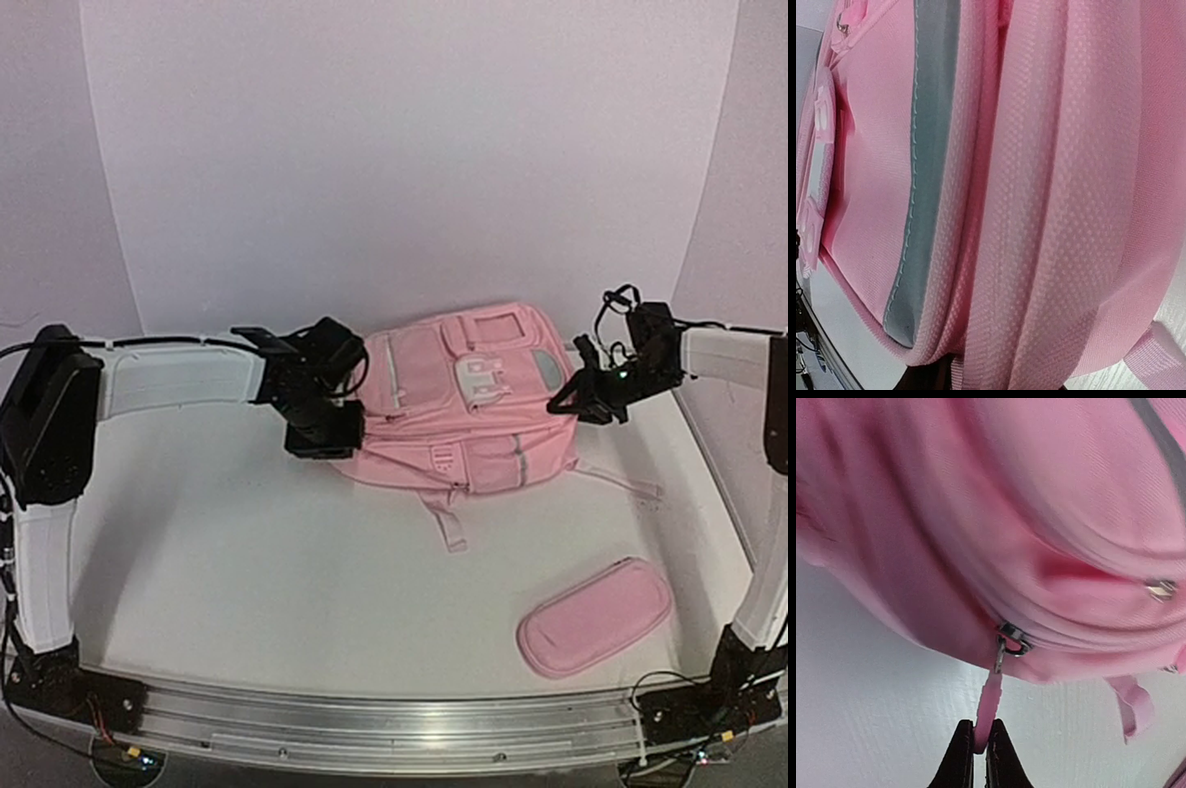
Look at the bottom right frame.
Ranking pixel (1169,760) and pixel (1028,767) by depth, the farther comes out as pixel (1169,760).
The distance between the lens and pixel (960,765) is 64 millimeters.
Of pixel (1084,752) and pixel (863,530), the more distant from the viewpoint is pixel (1084,752).
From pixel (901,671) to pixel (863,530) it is 88 millimeters.
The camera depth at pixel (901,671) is 159 millimeters.
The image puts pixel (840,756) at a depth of 149 millimeters.
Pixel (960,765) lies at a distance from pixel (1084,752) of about 186 millimeters.
